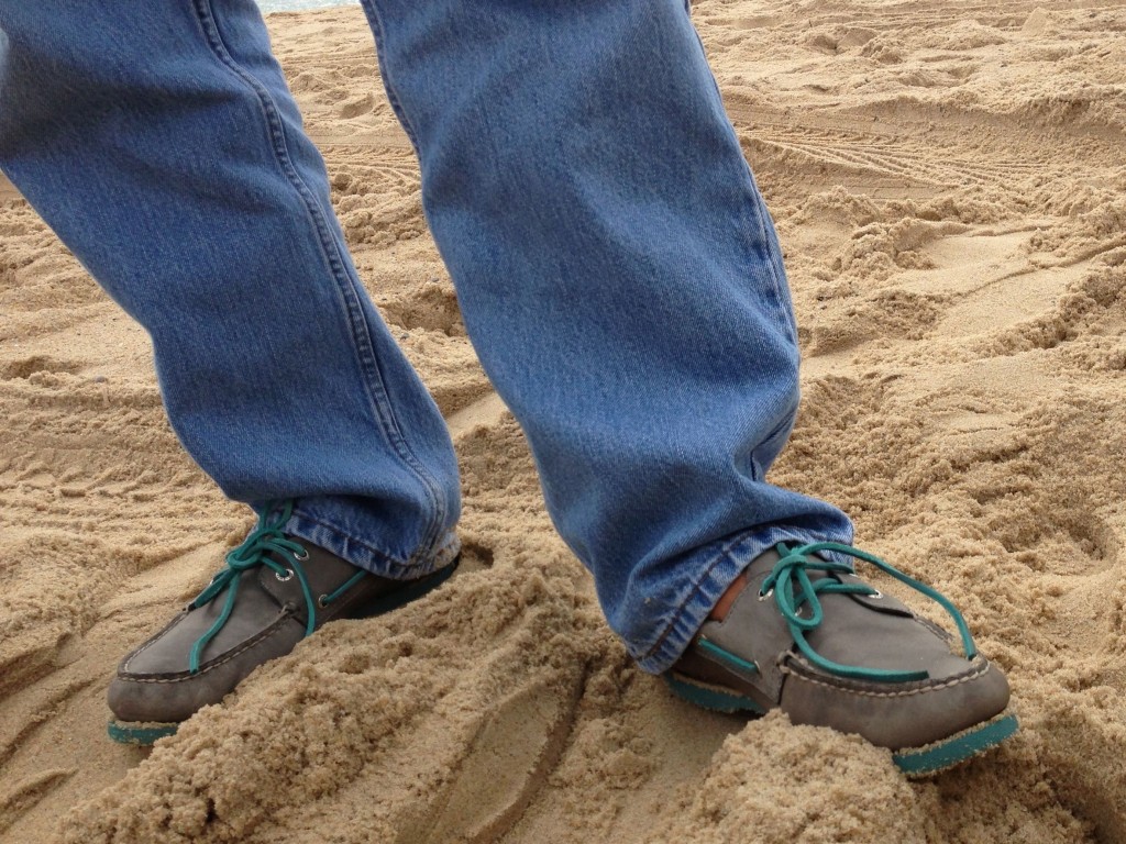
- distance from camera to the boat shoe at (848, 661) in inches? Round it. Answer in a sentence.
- The depth is 41 inches.
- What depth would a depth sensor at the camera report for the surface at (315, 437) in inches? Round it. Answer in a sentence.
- It's about 49 inches away.
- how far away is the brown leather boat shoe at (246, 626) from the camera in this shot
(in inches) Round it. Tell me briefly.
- 47 inches from the camera.
